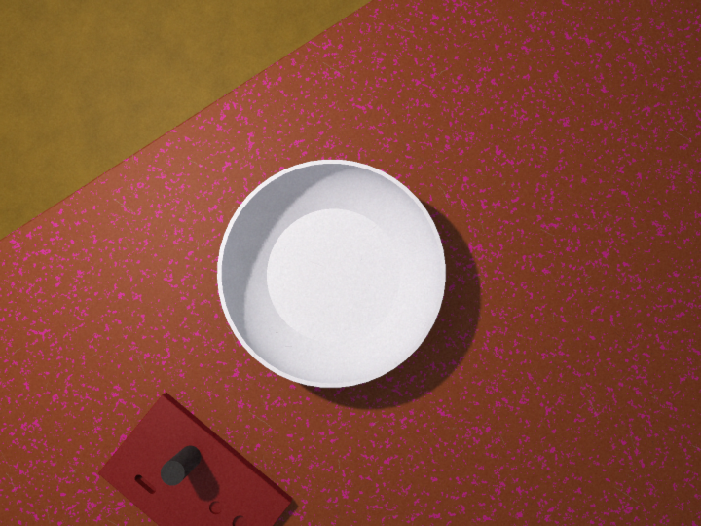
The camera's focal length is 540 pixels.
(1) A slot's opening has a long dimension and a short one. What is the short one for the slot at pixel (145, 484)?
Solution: Approx. 0.6 centimetres
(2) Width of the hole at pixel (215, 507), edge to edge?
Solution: Approx. 1.0 centimetres
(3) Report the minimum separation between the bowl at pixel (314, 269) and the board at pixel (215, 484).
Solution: Approx. 8.0 centimetres
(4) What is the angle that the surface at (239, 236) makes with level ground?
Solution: Approx. 68°
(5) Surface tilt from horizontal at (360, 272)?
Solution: Approx. 0°
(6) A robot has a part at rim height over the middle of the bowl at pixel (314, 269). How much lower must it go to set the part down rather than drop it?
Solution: Approx. 4.3 centimetres
